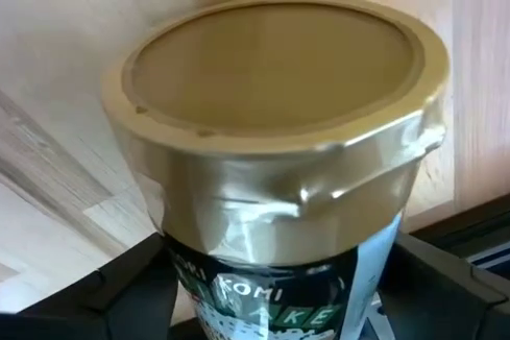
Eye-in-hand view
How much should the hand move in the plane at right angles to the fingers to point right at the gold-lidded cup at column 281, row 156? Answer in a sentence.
Getting the TCP in line with the gold-lidded cup at column 281, row 156 takes 0.6 centimeters to the left and 4.3 centimeters up.
